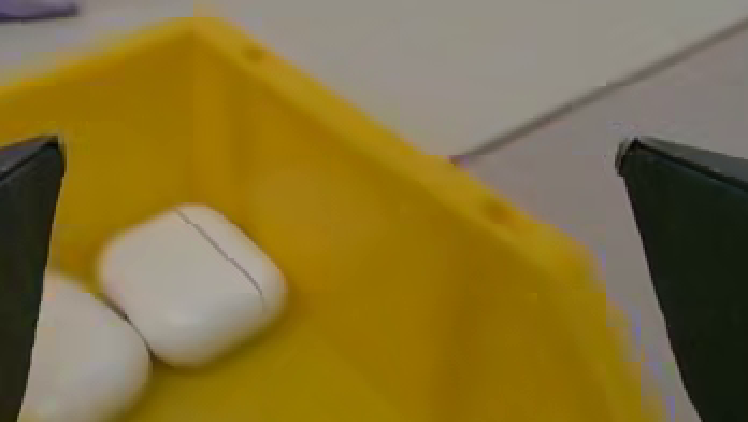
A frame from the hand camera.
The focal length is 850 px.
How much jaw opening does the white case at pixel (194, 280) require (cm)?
4.1 cm
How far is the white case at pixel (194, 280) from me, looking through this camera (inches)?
9.1 in
